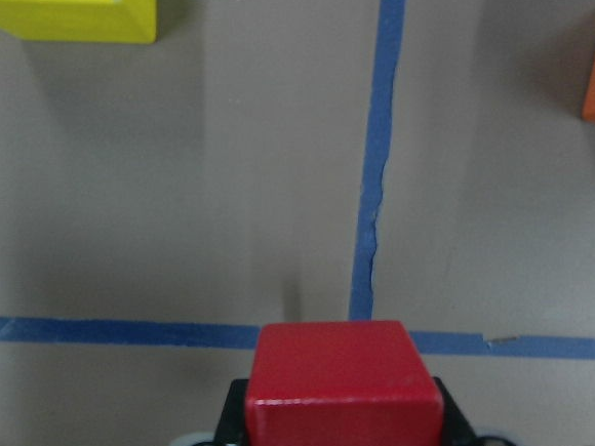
(1) how far point (362, 279) from point (270, 433)
Report lengths in inches. Return JSON.
Solution: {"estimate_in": 3.4}
(2) Range to point (368, 56) in inches? Return JSON.
Solution: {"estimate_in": 7.2}
(3) Could you tell me how far apart point (230, 124) and point (12, 400) really are in inches? Return JSON.
Solution: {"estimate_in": 5.5}
